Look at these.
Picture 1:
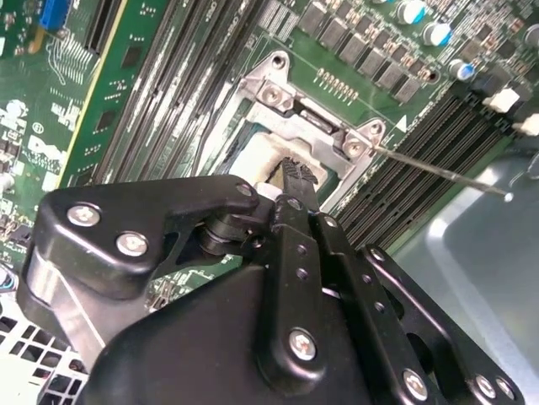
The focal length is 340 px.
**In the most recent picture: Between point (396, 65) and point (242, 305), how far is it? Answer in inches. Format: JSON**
{"value_in": 4.7}

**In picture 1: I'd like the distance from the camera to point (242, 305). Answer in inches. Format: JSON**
{"value_in": 2.8}

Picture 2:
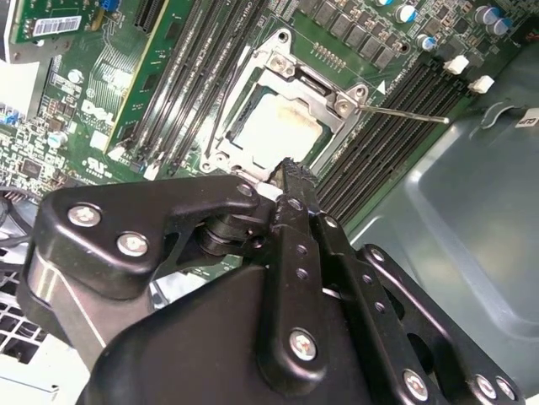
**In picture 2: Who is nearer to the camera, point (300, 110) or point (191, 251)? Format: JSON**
{"value": "point (191, 251)"}

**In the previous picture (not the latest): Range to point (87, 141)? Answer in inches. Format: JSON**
{"value_in": 5.4}

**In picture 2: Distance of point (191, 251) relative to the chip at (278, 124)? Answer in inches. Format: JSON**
{"value_in": 4.8}

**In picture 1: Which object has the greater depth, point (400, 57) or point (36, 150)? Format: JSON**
{"value": "point (36, 150)"}

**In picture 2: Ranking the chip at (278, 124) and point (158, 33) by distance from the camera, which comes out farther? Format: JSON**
{"value": "chip at (278, 124)"}

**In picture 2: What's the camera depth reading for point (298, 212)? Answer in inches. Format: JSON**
{"value_in": 4.8}

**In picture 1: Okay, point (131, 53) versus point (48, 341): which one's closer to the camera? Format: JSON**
{"value": "point (131, 53)"}

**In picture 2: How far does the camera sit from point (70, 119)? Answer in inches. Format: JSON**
{"value_in": 8.3}

